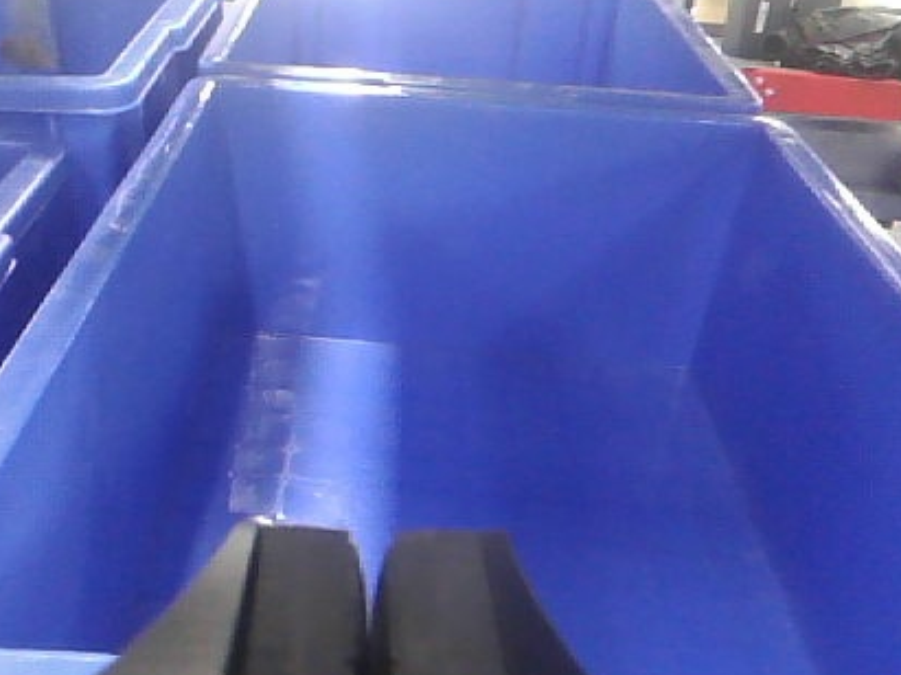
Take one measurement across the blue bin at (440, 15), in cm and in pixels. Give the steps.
Real size ≈ 34.2 cm
Endpoints: (238, 0), (705, 36)
Size in the image = √((705 − 238)² + (36 − 0)²) = 468 px
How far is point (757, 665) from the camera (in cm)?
48.1
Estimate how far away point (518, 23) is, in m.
1.036
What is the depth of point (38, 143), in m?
0.539
